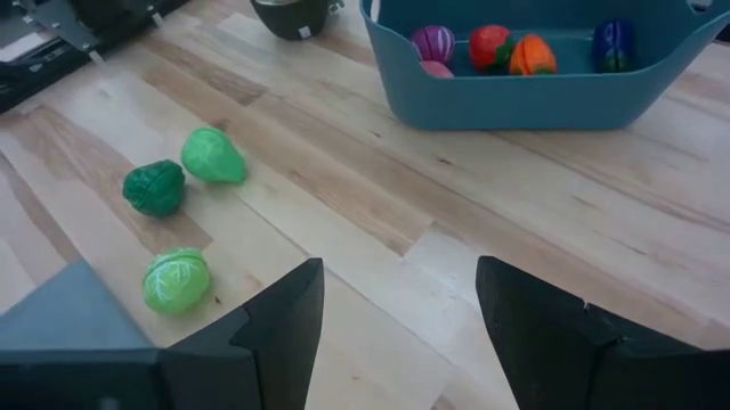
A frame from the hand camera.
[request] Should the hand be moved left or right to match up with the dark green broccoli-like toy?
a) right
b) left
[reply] b
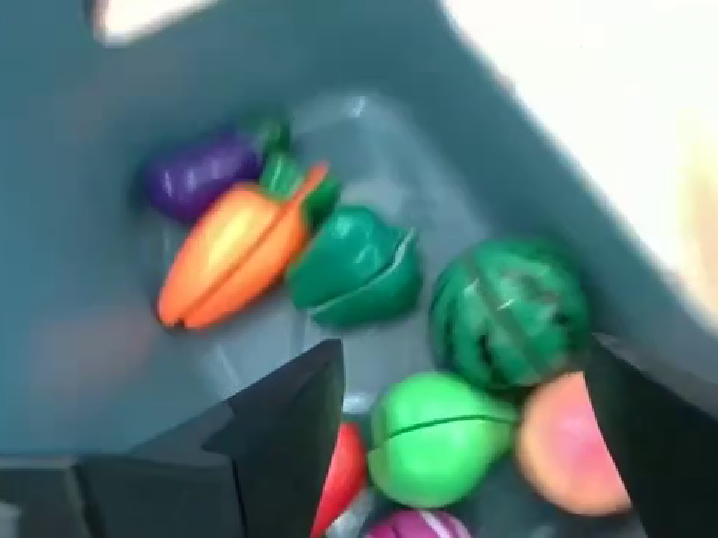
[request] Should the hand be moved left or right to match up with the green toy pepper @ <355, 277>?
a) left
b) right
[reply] a
